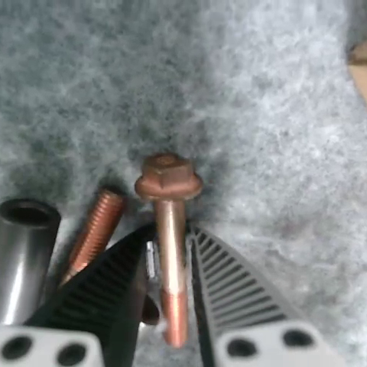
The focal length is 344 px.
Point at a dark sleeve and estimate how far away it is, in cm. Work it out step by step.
Location: (18, 257)
Endpoints: (3, 323), (32, 199)
Apparent size = sqrt((32 - 3)^2 + (323 - 199)^2) = 127 px
True size ≈ 3.8 cm
Depth = focal length * true size / apparent size = 344 * 3.8 / 127 = 10.3 cm
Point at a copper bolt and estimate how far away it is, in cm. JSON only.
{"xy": [169, 182], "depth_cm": 9.9}
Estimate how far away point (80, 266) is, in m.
0.11
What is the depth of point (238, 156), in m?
0.11
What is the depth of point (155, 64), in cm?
10.1
